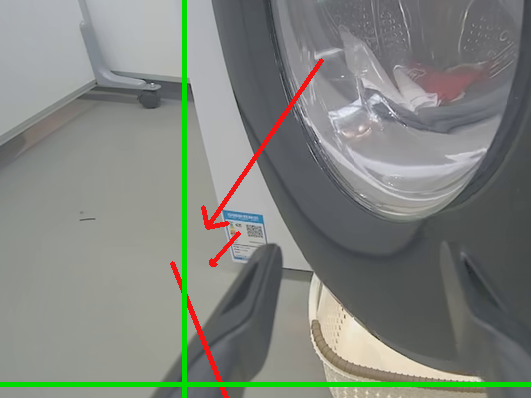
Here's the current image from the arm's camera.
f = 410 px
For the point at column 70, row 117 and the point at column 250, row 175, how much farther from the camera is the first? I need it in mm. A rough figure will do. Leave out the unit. 486
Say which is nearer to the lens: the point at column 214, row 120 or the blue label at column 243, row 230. point at column 214, row 120
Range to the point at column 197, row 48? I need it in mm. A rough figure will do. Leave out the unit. 407
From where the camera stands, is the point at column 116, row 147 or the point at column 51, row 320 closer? point at column 51, row 320
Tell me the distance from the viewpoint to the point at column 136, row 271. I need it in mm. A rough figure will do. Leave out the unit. 624
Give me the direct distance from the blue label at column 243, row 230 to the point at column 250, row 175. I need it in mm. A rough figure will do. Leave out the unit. 93
